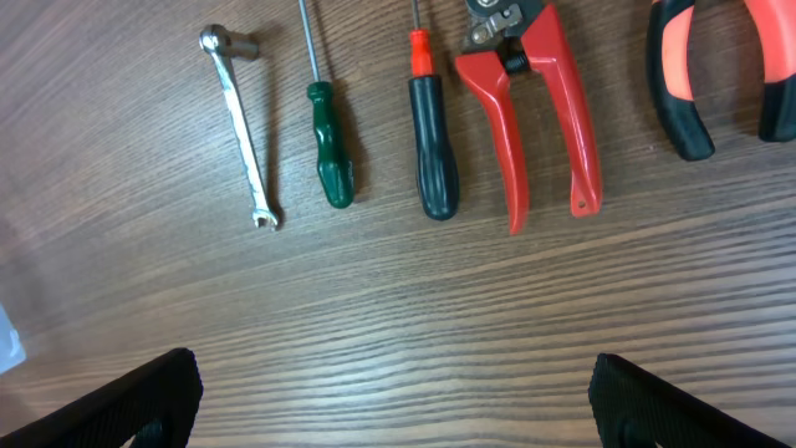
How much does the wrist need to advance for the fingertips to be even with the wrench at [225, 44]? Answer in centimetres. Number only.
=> 17
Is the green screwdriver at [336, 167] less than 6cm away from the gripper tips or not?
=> No
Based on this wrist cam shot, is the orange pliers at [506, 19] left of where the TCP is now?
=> No
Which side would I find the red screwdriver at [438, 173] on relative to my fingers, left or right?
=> right
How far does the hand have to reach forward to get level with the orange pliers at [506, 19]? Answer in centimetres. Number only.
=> 14
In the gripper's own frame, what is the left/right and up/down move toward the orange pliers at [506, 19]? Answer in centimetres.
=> right 5, up 8
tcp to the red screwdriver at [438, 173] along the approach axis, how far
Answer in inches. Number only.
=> 5
